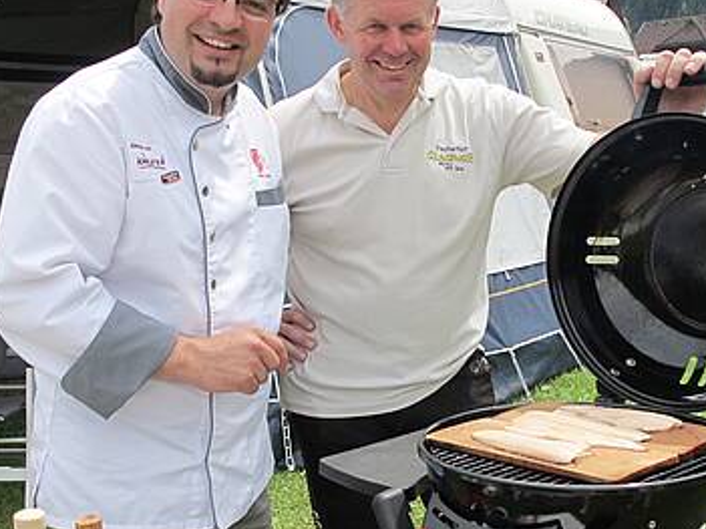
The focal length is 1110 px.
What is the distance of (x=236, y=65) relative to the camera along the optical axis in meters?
1.76

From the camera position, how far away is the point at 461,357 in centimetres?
234

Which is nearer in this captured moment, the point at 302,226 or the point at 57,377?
the point at 57,377

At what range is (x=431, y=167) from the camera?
2207 millimetres

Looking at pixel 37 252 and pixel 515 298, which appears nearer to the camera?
pixel 37 252

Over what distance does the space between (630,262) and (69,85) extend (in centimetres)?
98

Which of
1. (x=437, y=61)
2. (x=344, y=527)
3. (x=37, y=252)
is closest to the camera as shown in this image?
(x=37, y=252)

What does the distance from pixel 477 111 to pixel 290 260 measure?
19.5 inches

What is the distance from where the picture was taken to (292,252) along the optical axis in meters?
2.27

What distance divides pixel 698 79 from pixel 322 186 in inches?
29.5

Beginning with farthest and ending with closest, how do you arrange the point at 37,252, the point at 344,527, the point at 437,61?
the point at 437,61, the point at 344,527, the point at 37,252

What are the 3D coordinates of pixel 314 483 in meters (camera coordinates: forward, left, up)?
(2.47, 0.08, -0.49)

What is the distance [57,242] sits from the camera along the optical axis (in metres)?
1.59

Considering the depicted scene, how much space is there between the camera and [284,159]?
2.22m

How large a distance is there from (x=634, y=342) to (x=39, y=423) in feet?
3.31

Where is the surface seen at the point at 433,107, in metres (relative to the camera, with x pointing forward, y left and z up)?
(2.26, -0.16, 0.32)

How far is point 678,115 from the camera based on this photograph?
5.81ft

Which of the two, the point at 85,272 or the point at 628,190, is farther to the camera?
the point at 628,190

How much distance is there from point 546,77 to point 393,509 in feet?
17.2

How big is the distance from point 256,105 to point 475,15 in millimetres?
4310

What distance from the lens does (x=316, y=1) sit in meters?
5.07

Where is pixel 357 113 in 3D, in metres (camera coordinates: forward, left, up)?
(2.21, -0.01, 0.30)

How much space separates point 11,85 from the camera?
256 inches
